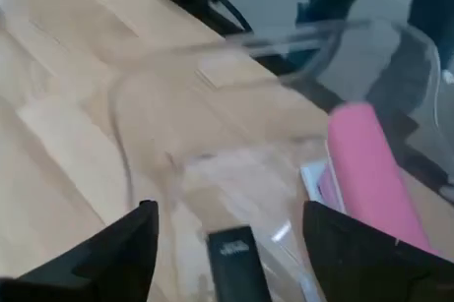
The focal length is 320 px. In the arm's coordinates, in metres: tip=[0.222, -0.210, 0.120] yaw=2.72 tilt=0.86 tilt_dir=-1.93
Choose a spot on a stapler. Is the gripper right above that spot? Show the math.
Stapler: at (236, 271)
Going straight down, the gripper lands at: (233, 268)
Error right in the image ≈ 0.002 m
Error up in the image ≈ -0.001 m
Image right, in the arm's axes = (cos(yaw), sin(yaw)) = (cos(2.72), sin(2.72)) = (-0.912, 0.409)
Image up, in the arm's axes = (-sin(yaw), cos(yaw)) = (-0.409, -0.912)
Move = error right · image right + error up · image up = 0.002 · (-0.912, 0.409) + (-0.001) · (-0.409, -0.912) = (-0.001, 0.002) m
Target = tip + move = (0.222, -0.210) + (-0.001, 0.002) = (0.221, -0.208) m
Length of the move = √((-0.001)² + 0.002²) = 0.002 m
Lined up (within 0.02 m)? 0.002 < 0.02, so yes
